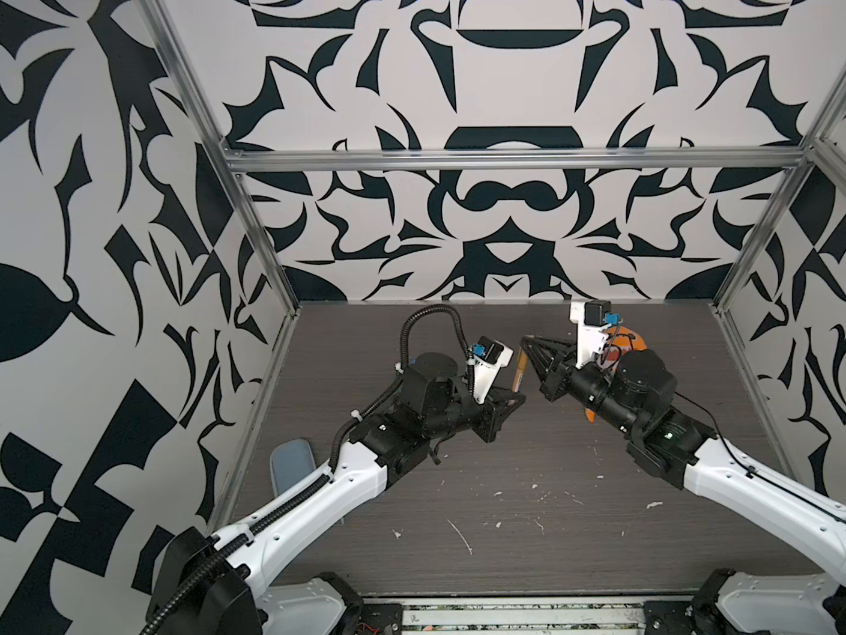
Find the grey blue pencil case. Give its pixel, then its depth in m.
(285, 456), 0.924 m
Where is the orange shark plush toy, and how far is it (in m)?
(623, 339), 1.043 m
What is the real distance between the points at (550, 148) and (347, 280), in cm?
63.3
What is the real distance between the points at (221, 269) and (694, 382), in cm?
112.9
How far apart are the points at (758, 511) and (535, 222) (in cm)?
81.0
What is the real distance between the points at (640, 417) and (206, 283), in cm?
86.8
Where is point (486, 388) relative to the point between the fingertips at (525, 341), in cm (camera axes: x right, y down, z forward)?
-5.9, 7.0, -4.4
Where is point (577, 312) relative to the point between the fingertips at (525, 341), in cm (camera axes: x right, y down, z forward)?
6.4, -3.8, -8.8
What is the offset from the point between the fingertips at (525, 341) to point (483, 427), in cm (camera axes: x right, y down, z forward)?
-6.4, 12.7, -3.3
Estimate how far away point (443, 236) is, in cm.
115.2
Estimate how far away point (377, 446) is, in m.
0.556
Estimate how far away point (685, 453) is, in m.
0.538
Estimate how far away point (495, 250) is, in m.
1.179
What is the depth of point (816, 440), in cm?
92.2
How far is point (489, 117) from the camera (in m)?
0.918
